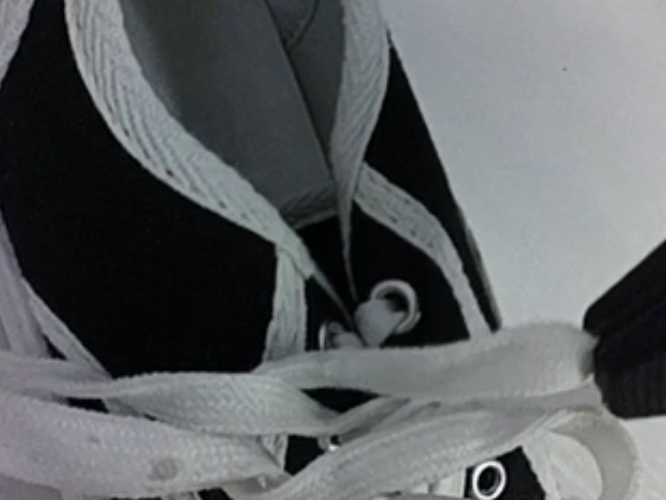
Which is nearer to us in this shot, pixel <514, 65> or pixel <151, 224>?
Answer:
pixel <151, 224>
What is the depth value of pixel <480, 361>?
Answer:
93mm
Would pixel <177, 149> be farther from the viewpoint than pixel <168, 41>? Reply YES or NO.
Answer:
NO
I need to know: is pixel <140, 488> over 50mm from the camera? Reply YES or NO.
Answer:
YES
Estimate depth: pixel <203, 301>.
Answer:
101mm
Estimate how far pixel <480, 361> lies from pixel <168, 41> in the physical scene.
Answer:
101mm
